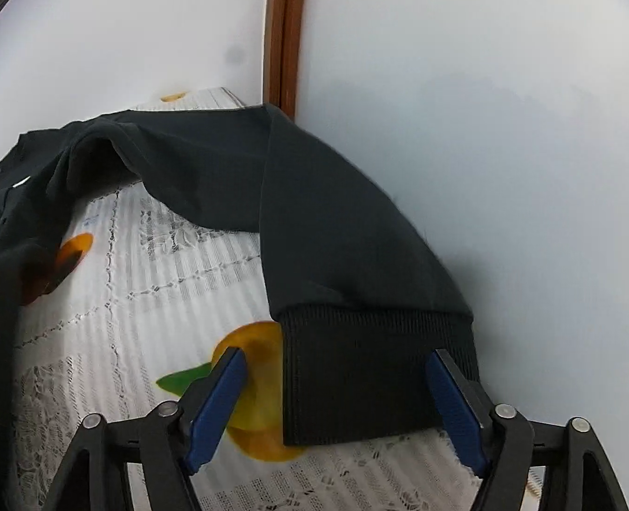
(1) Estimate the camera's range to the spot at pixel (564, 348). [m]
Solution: 0.154
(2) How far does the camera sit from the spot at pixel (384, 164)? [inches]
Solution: 11.9
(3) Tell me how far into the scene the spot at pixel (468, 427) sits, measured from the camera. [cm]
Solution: 6.1
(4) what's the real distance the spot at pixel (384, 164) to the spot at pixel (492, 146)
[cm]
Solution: 13.6
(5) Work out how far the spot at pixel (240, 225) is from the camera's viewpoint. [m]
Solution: 0.169
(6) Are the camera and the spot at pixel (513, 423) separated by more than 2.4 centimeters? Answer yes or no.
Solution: Yes
